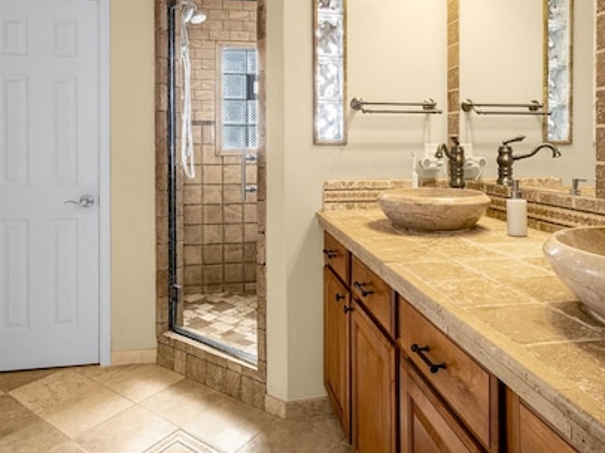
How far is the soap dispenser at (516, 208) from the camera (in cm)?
158.6
